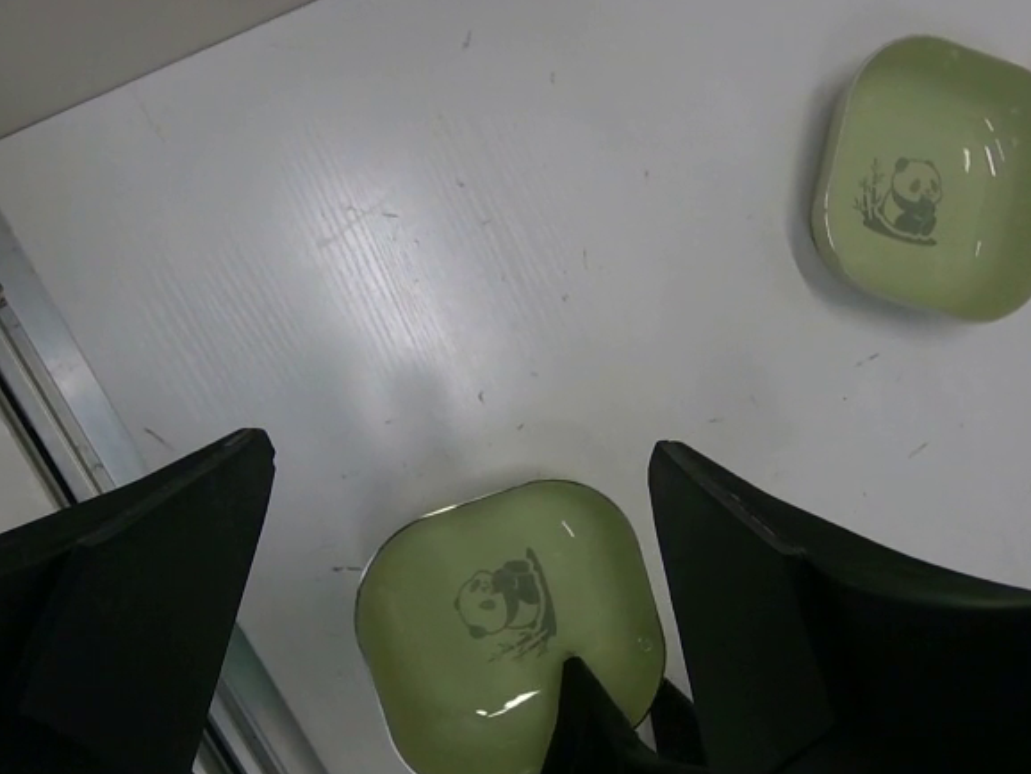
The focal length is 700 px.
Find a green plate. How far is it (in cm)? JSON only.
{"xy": [507, 584], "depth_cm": 36.8}
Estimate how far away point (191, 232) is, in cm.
33.7
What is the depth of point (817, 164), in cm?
39.3
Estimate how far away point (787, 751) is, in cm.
8.1
